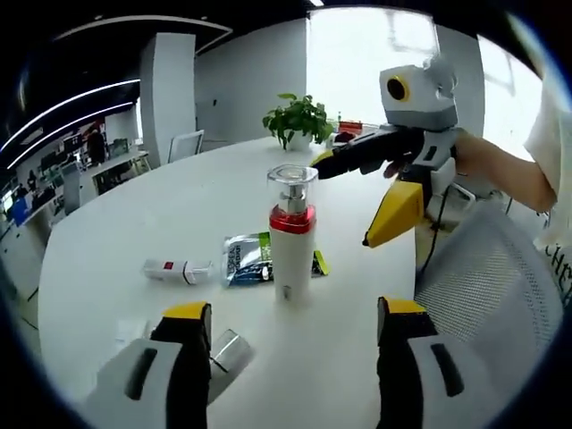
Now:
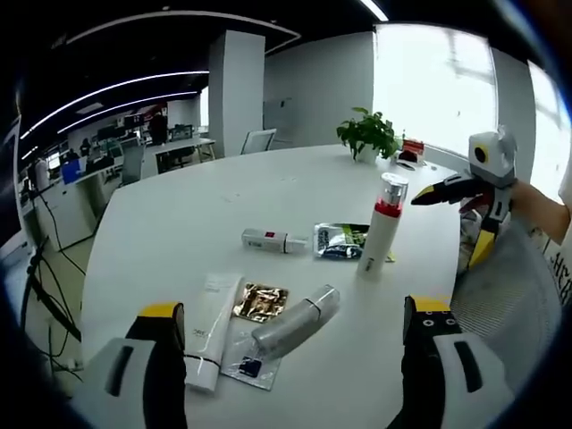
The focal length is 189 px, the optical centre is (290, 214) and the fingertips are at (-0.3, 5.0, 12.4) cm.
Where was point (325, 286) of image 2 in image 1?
[228, 331]
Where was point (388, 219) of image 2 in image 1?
[291, 236]
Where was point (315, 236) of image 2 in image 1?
[225, 256]
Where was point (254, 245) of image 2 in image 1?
[156, 279]
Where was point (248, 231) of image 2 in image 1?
[148, 263]
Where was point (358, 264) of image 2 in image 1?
[275, 290]
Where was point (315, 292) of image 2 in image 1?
[217, 340]
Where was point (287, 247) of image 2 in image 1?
[189, 278]
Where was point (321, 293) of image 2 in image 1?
[223, 342]
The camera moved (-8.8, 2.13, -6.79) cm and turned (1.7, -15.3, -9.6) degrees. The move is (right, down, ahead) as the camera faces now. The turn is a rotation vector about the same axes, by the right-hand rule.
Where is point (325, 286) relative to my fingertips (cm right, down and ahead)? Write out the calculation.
In image 1: (228, 331)
Lens distortion: too large to triangulate
Depth ≈ 24.2 cm
Right of the camera ≈ 4.8 cm
Down from the camera ≈ 9.9 cm
Offset = (right, down, depth) - fingertips = (4.8, 9.9, 24.2) - (-0.3, 5.0, 12.4) = (5.1, 4.9, 11.8) cm
Would the fingertips close on that exact spot? no
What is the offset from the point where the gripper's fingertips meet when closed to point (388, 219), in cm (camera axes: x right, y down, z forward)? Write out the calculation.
In image 1: (291, 236)
Lens distortion: too large to triangulate
Depth ≈ 22.4 cm
Right of the camera ≈ 12.8 cm
Down from the camera ≈ 0.7 cm
Offset = (right, down, depth) - fingertips = (12.8, 0.7, 22.4) - (-0.3, 5.0, 12.4) = (13.1, -4.3, 10.0) cm
Would the fingertips close on that exact spot? no
